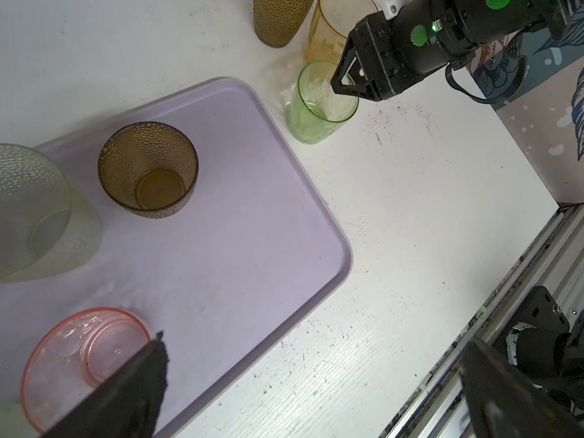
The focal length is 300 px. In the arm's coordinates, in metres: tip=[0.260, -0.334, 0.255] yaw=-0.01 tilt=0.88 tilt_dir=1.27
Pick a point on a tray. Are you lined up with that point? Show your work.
Tray: pixel (221, 272)
Going straight down, the gripper lands at: (231, 320)
Gap right in the picture ≈ -0.014 m
Gap up in the picture ≈ 0.043 m
Picture right, in the arm's axes = (cos(yaw), sin(yaw)) = (cos(-0.01), sin(-0.01)) = (1.000, -0.010)
Picture up, in the arm's axes = (-sin(yaw), cos(yaw)) = (0.010, 1.000)
Move = gap right * picture right + gap up * picture up = -0.014 * (1.000, -0.010) + 0.043 * (0.010, 1.000) = (-0.014, 0.043) m
Target = tip + move = (0.260, -0.334) + (-0.014, 0.043) = (0.246, -0.291) m
Distance to move = sqrt((-0.014)^2 + 0.043^2) = 0.045 m
Lined up (within 0.02 m)? 0.045 >= 0.02, so no
